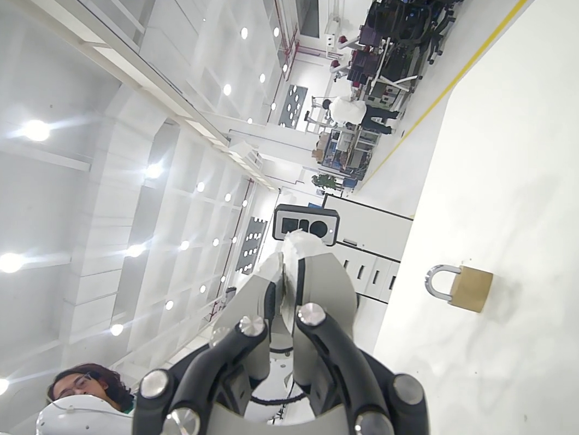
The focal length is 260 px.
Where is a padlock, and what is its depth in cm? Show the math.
Location: (468, 289)
Edges: (451, 305), (462, 265)
Size in the image = sqrt((462 - 451)^2 + (305 - 265)^2) = 41 px
Actual size: about 4.5 cm
Depth = focal length * actual size / size in the image = 260 * 4.5 / 41 = 28.5 cm
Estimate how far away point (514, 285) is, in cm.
23.6
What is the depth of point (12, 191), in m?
2.425
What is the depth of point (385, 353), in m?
0.508
